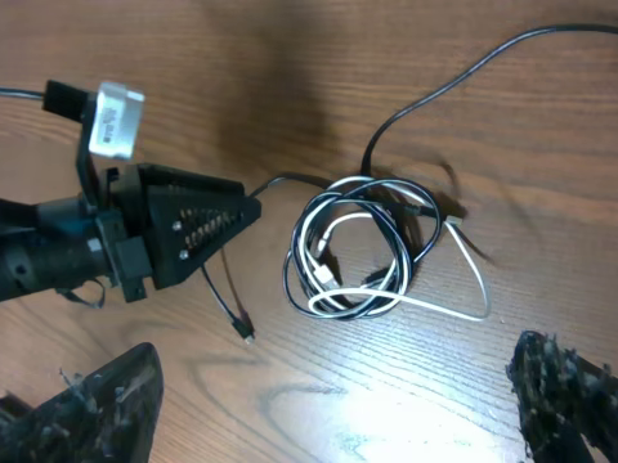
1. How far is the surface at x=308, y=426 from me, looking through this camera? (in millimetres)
approx. 387 mm
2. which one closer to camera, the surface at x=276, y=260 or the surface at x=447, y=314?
the surface at x=447, y=314
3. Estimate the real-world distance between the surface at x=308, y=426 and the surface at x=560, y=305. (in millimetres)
approx. 241 mm
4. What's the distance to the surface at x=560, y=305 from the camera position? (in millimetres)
approx. 285 mm
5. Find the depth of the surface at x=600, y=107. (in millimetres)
approx. 272 mm
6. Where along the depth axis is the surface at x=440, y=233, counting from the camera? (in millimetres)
approx. 325 mm
